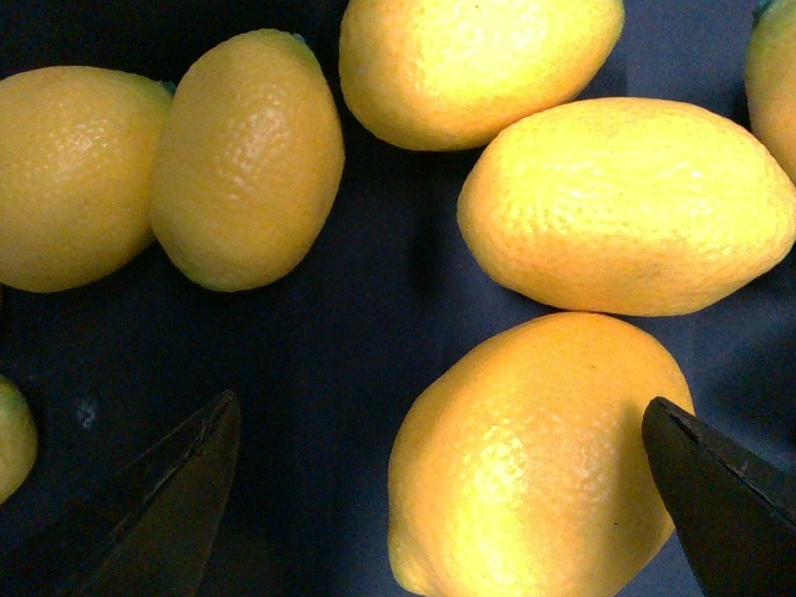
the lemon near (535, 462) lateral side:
right
